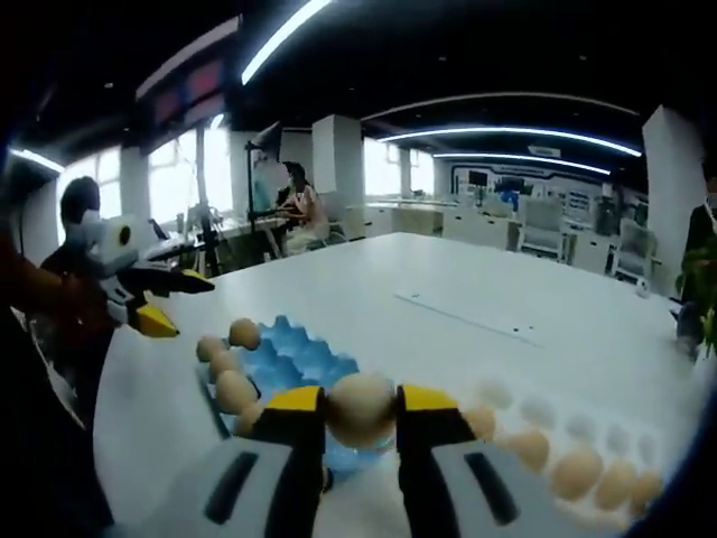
Q1. At what distance from the camera does the spot at pixel (249,102) appear? Answer in a sentence.
A1. Seen from the camera, the spot at pixel (249,102) lies at a depth of 9 ft.

Q2. The spot at pixel (236,240) — depth? Answer in a sentence.
A2. The z-distance from the camera to the spot at pixel (236,240) is 7 ft.

Q3. For the spot at pixel (250,460) and the spot at pixel (530,181), which is farther from the camera? Answer in a sentence.
A3. Of the spot at pixel (250,460) and the spot at pixel (530,181), the one with the larger depth is the spot at pixel (530,181).

Q4. I need to know: is the spot at pixel (541,277) nearer the camera than the spot at pixel (424,168) is? Return a boolean.
A4. true

Q5. Tell me the distance from the viewpoint to the spot at pixel (504,242). Answer in a sentence.
A5. The distance between the camera and the spot at pixel (504,242) comes out to 7 ft.

Q6. what is distance between the spot at pixel (236,240) and the spot at pixel (530,181)
Answer in a sentence.
A6. The distance of the spot at pixel (236,240) from the spot at pixel (530,181) is about 25 ft.

